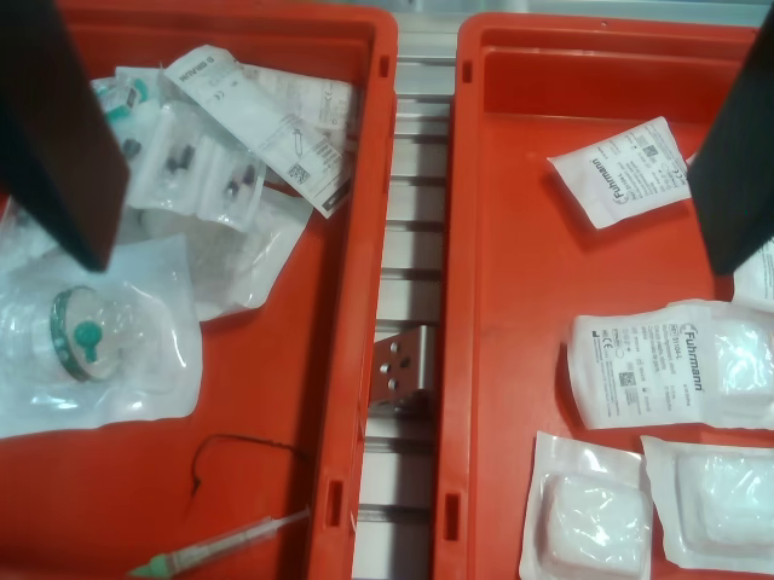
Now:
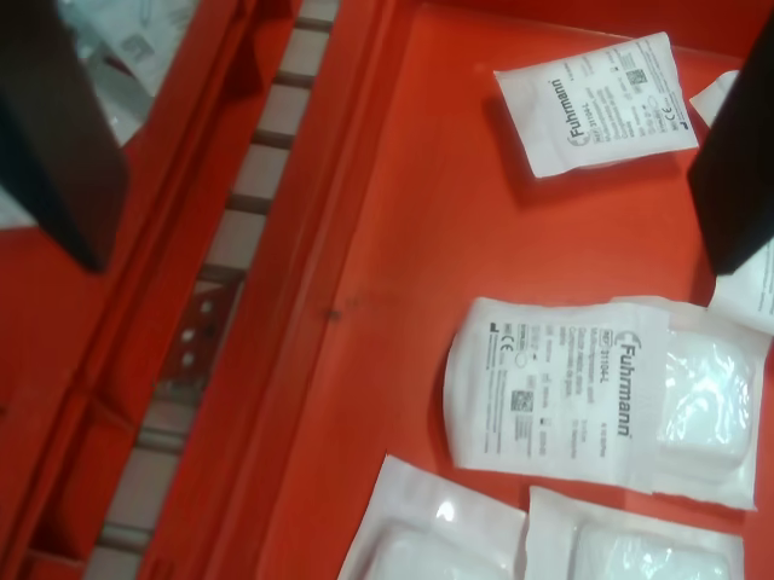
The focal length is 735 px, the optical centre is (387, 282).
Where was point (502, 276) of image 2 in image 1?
[584, 299]
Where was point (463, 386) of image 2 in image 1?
[584, 375]
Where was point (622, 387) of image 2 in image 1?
[691, 359]
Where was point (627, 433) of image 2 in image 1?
[700, 388]
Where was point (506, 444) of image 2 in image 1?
[622, 408]
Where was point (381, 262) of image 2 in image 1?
[498, 301]
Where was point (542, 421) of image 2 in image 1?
[644, 389]
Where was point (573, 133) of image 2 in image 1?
[616, 195]
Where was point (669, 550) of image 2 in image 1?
[742, 460]
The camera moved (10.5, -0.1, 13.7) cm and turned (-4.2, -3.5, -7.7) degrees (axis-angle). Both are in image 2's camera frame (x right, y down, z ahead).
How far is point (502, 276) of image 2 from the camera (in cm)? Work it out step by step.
Same point in image 1: (584, 299)
Lens distortion: small
Without the rotation = (584, 299) rotated by (4.2, 3.5, 7.7) degrees = (632, 275)
Disparity in x = 632 − 502 = 130 px
Pixels from centre = 632 − 387 = 245 px
Depth = (focal length × move right − pixels from centre × move ahead) / disparity = (735 × 10.5 − 245 × 13.7) / 130 = (7717.5 − 3356.5) / 130 = 4361 / 130 = 33.5 cm
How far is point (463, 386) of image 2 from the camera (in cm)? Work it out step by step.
Same point in image 1: (584, 375)
Lens distortion: small
Without the rotation = (584, 375) rotated by (4.2, 3.5, 7.7) degrees = (620, 351)
Disparity in x = 620 − 463 = 157 px
Pixels from centre = 620 − 387 = 233 px
Depth = (focal length × move right − pixels from centre × move ahead) / disparity = (735 × 10.5 − 233 × 13.7) / 157 = (7717.5 − 3192.1) / 157 = 4525.4 / 157 = 28.8 cm
